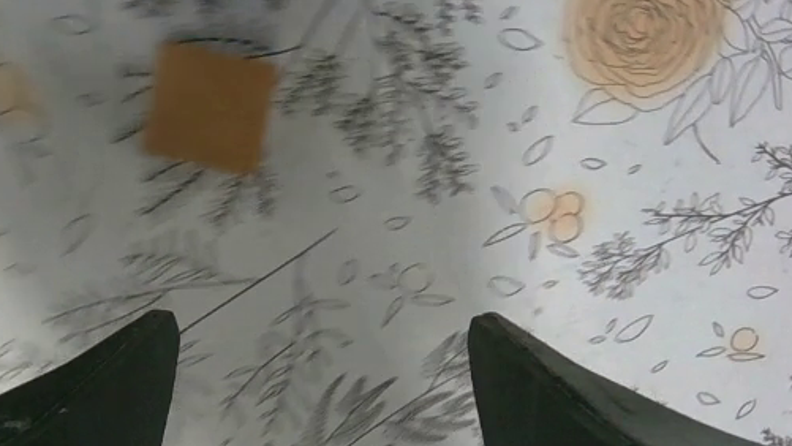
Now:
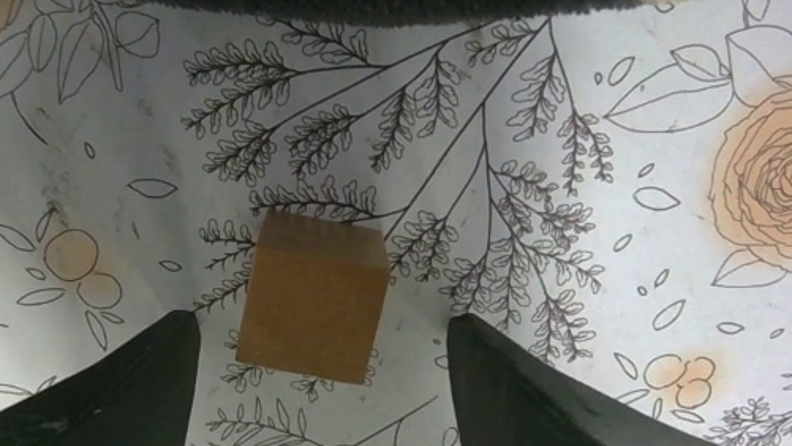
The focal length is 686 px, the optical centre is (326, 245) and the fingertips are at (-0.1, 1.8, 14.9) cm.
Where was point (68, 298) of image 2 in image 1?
out of view
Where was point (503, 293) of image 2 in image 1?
[390, 127]
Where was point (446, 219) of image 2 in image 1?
[336, 55]
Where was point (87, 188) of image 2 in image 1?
[13, 26]
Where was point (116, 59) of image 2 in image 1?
out of view
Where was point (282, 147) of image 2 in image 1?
out of view
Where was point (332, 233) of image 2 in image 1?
[232, 67]
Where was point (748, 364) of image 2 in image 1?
[611, 199]
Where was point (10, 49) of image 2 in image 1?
out of view
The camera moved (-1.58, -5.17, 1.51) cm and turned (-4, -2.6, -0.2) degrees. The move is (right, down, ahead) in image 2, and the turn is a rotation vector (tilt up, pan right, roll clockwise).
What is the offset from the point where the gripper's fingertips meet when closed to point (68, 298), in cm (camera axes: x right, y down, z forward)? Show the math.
In image 1: out of view, so can't triangulate
Depth by eye ≈ 15.3 cm
Right of the camera = (x − centre x) × depth / focal length = (68 − 326) × 15.3 / 686 = -5.8 cm
Down from the camera = (y − centre y) × depth / focal length = (298 − 245) × 15.3 / 686 = 1.2 cm
From the fingertips = (right, down, depth) − fingertips = (-5.8, 1.2, 15.3) − (-0.1, 1.8, 14.9) = (-5.7, -0.6, 0.4) cm
Between the fingers? no
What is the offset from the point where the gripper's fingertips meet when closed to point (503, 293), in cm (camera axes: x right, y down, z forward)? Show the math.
In image 1: (390, 127)
Lens distortion: small
Corrected for the turn = (390, 127) rotated by (4, 2.6, 0.2) degrees = (423, 77)
Shift in y = 77 − 293 = -216 px
Pixels from centre = 77 − 245 = -168 px
Depth = (focal length × move down − pixels from centre × move ahead) / shift = (686 × (-5.17) − (-168) × 1.51) / (-216) = (-3546.62 − (-253.68)) / (-216) = -3292.94 / (-216) = 15.2 cm
Right of the camera = (x − centre x) × depth / focal length = (503 − 326) × 15.2 / 686 = 3.9 cm
Down from the camera = (y − centre y) × depth / focal length = (293 − 245) × 15.2 / 686 = 1.1 cm
From the fingertips = (right, down, depth) − fingertips = (3.9, 1.1, 15.2) − (-0.1, 1.8, 14.9) = (4.0, -0.7, 0.3) cm
Between the fingers? maybe
